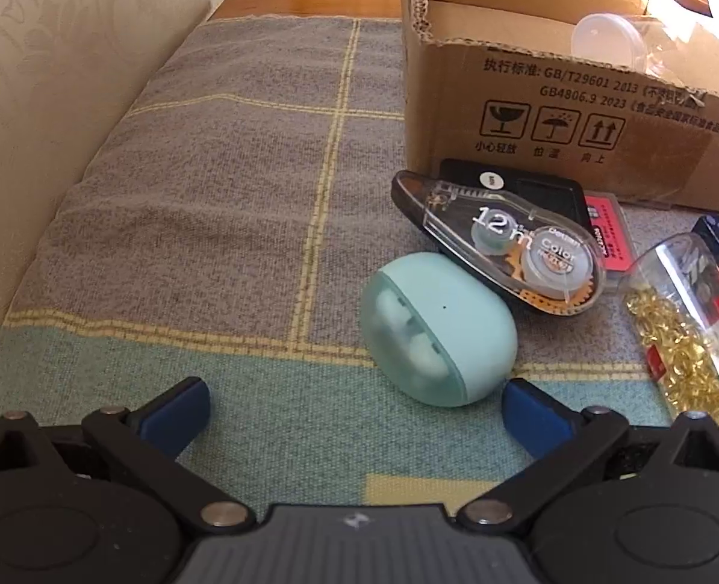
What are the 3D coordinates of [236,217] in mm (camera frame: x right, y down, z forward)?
(-55, -33, 193)

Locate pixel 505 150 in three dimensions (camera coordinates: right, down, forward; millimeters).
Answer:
(67, -64, 190)

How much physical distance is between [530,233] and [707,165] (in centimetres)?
13.4

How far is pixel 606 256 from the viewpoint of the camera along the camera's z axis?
0.589 ft

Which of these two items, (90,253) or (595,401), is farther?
(90,253)

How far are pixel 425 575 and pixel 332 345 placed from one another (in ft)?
0.397

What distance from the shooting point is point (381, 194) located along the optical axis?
0.208m

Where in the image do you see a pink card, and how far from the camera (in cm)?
(609, 232), 18.7 cm

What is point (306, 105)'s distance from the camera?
24.6 cm

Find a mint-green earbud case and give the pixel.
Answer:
[439, 328]

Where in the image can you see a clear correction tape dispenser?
(506, 245)

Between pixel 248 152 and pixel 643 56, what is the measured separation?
24.3 cm

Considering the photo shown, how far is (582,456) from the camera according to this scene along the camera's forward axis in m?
0.071

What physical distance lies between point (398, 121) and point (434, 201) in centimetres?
9.8

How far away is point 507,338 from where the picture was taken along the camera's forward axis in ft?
0.476

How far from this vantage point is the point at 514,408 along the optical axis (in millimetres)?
130

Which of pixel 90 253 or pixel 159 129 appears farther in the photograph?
pixel 159 129

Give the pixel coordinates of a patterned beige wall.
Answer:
[18,51]

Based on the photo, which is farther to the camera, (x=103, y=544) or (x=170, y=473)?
(x=170, y=473)

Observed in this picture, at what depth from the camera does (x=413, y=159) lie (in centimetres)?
20.1

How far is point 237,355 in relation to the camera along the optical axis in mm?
162

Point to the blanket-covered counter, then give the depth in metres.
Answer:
[217,185], 0.205 metres
